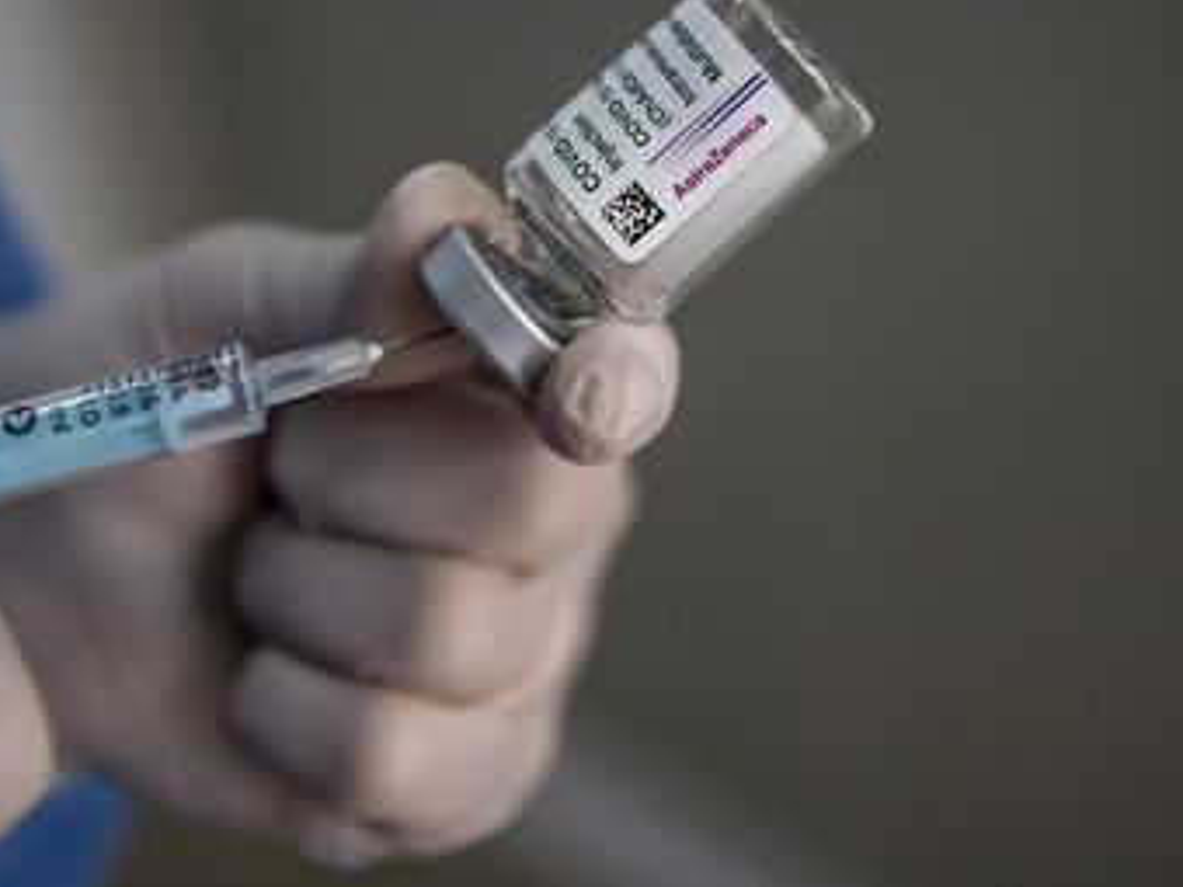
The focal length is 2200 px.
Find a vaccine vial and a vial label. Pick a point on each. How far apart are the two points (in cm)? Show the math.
Vaccine vial: at (648, 179), depth: about 24.8 cm
Vial label: at (669, 130), depth: about 24.6 cm
Difference across the image: about 0.6 cm
Depth difference = 24.8 - 24.6 = 0.2 cm
Total distance = sqrt(difference across the image^2 + depth difference^2) = sqrt(0.6^2 + 0.2^2) = 0.6 cm
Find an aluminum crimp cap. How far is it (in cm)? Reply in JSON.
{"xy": [485, 311], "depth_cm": 26.3}
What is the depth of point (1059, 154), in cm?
32.9
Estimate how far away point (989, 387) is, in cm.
35.1
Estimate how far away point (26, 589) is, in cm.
35.2
